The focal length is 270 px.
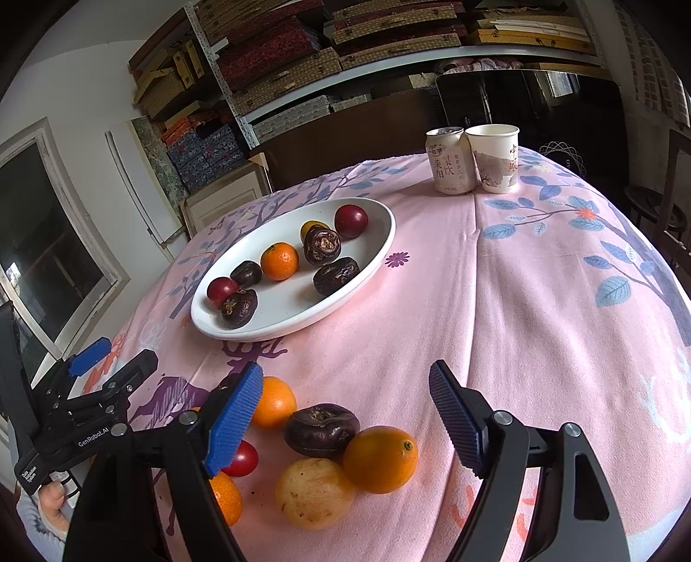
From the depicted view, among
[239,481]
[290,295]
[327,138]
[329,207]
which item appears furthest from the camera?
[327,138]

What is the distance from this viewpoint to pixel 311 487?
10.2cm

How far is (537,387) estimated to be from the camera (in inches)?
4.77

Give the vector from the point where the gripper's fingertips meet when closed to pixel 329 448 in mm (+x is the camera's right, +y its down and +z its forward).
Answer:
(-11, 43, -8)

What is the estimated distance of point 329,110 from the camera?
101.8cm

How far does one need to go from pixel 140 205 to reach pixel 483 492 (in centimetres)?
170.0

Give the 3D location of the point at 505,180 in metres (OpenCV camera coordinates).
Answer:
(0.202, -0.146, 0.275)

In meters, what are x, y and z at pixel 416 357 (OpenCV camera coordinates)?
(0.048, 0.043, 0.177)

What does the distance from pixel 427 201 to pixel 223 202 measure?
126.8 centimetres

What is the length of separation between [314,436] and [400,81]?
4.255 ft

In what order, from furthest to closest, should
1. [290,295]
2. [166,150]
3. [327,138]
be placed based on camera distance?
[166,150]
[327,138]
[290,295]

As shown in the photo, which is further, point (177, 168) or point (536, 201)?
point (177, 168)

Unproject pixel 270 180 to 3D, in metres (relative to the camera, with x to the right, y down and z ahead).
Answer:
(-0.375, -0.553, 1.168)

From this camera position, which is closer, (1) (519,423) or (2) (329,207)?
(1) (519,423)

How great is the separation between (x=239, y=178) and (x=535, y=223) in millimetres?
1320

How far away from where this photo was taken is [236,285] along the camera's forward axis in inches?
11.21

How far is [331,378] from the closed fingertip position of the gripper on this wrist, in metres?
0.066

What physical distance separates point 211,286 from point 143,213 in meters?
1.396

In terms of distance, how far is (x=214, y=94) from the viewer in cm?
116.3

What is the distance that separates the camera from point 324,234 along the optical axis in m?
0.278

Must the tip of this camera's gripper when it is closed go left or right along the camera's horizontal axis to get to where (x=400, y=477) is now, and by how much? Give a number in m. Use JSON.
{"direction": "right", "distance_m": 0.023}

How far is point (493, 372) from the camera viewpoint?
0.143 metres

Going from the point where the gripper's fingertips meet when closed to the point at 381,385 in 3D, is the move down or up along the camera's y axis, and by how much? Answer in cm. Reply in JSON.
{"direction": "down", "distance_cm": 2.4}

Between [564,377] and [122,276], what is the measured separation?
162.0 centimetres

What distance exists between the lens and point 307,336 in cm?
22.9

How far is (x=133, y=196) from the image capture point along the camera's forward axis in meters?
1.050

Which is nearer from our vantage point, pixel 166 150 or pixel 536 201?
pixel 536 201
